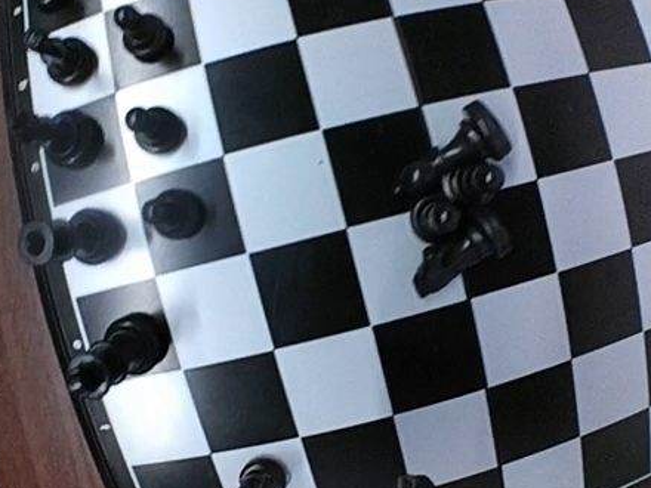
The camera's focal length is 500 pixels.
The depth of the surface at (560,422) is sixteen centimetres.
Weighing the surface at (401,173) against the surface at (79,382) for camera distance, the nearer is the surface at (79,382).
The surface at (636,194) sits fifteen centimetres from the camera.
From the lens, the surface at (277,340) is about sixteen centimetres away.
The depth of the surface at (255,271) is sixteen centimetres.
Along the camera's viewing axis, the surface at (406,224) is fifteen centimetres out.
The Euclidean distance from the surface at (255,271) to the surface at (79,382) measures six centimetres.
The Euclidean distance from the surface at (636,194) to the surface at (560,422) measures nine centimetres.
